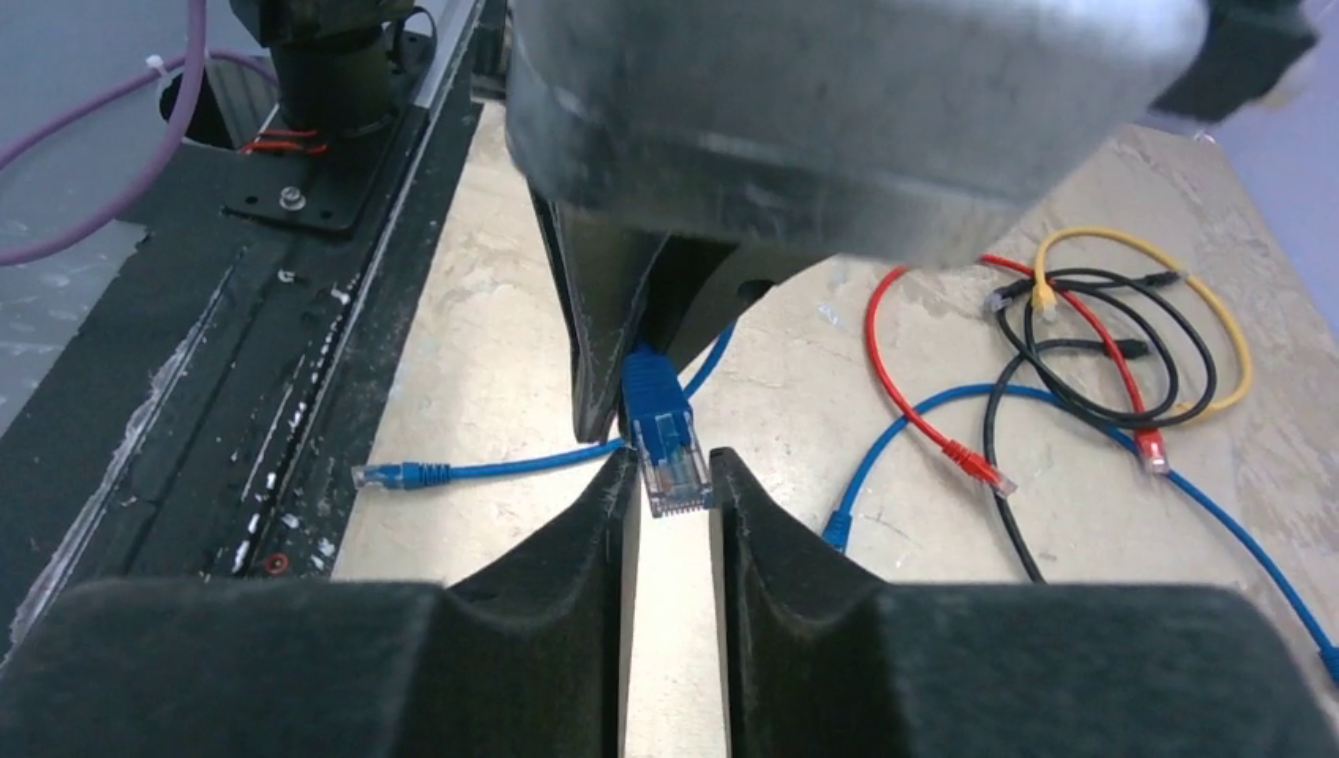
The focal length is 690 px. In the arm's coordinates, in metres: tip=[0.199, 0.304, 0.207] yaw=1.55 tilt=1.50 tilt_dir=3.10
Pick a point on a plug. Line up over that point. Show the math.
Plug: at (657, 411)
Spot straight below the gripper: (673, 509)
Error right in the picture ≈ -0.008 m
Error up in the picture ≈ 0.012 m
Picture right, in the arm's axes = (cos(yaw), sin(yaw)) = (cos(1.55), sin(1.55)) = (0.021, 1.000)
Picture up, in the arm's axes = (-sin(yaw), cos(yaw)) = (-1.000, 0.021)
Move = error right × picture right + error up × picture up = -0.008 × (0.021, 1.000) + 0.012 × (-1.000, 0.021) = (-0.012, -0.008) m
New position = tip + move = (0.199, 0.304) + (-0.012, -0.008) = (0.187, 0.296) m
Length of the move = √((-0.012)² + (-0.008)²) = 0.014 m
Lined up before the move (within 0.02 m)? 0.014 < 0.02, so yes
